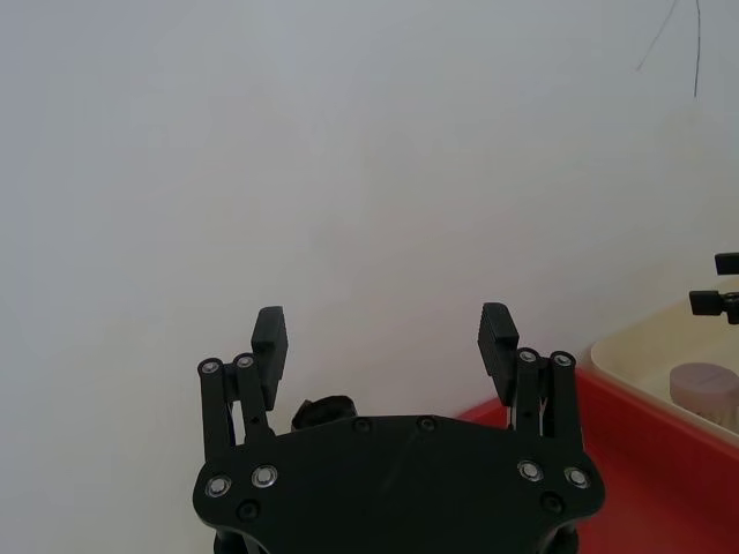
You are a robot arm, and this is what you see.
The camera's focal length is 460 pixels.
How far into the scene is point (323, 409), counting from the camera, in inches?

~13.7 inches

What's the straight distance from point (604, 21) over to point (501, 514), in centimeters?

~43.5 centimeters

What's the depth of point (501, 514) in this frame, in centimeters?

~9.8 centimeters

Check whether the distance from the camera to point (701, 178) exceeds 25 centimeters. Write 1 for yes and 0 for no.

1

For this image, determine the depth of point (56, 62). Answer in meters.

~0.281 meters

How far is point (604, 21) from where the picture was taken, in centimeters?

~38.7 centimeters

